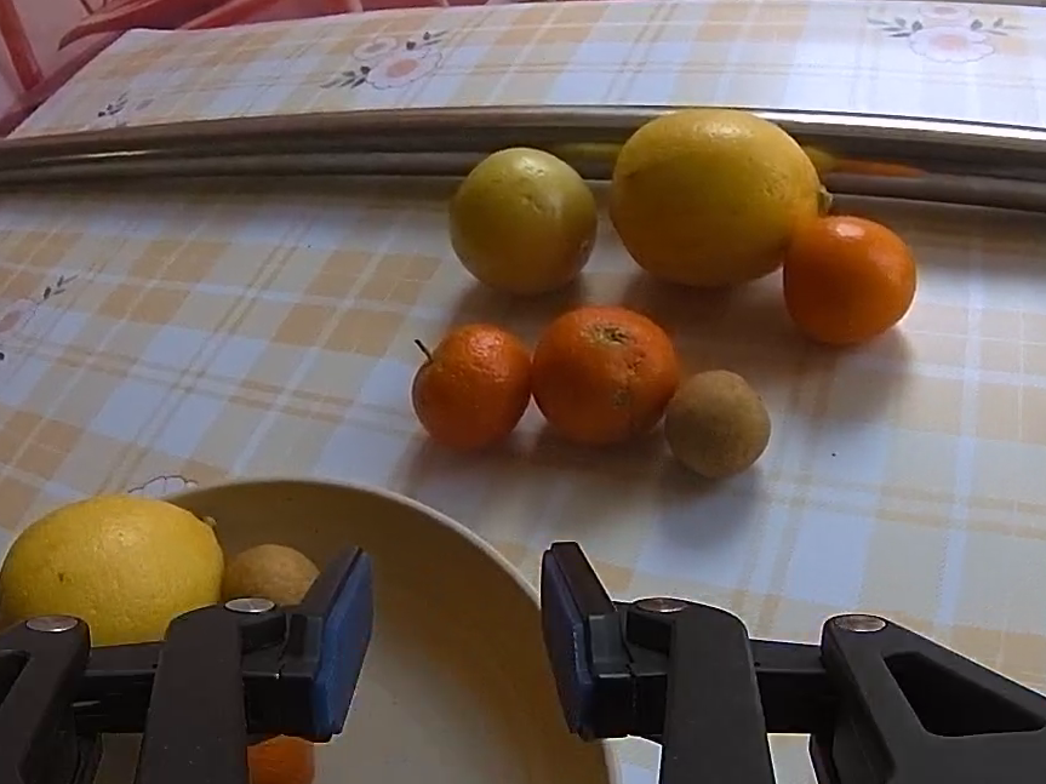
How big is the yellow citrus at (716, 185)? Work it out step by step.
Actual size ~ 5.1 cm
Edges: (716, 109), (716, 286)
Size in the image = 286 - 109 = 177 px
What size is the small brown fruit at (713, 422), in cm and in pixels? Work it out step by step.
Actual size ~ 2.7 cm
Edges: (678, 387), (753, 462)
Size in the image = sqrt((753 - 678)**2 + (462 - 387)**2) = 106 px
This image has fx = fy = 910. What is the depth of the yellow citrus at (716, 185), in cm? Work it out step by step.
Distance from the camera = focal length * actual size / size in the image = 910 * 5.1 / 177 = 26.2 cm
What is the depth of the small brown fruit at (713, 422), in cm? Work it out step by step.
Distance from the camera = focal length * actual size / size in the image = 910 * 2.7 / 106 = 23.2 cm
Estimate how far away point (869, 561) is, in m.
0.197
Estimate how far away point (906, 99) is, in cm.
31.3
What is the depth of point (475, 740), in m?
0.191
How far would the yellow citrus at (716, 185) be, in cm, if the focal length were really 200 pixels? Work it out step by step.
Distance from the camera = focal length * actual size / size in the image = 200 * 5.1 / 177 = 5.8 cm
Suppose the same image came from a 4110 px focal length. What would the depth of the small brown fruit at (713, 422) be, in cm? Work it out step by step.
Distance from the camera = focal length * actual size / size in the image = 4110 * 2.7 / 106 = 104.7 cm
